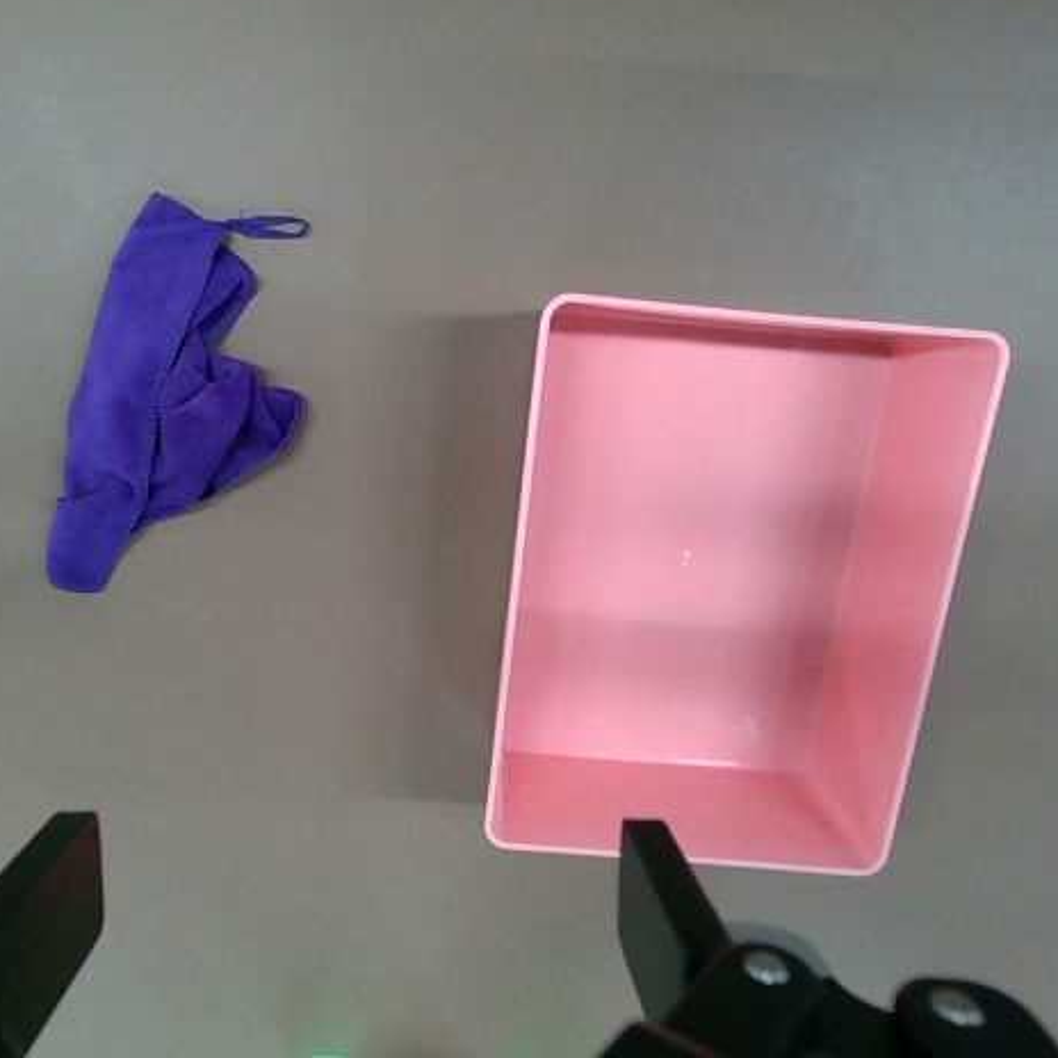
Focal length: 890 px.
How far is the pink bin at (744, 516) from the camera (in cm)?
51.0
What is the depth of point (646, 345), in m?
0.54
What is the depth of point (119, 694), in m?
0.61
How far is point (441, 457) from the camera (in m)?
0.57
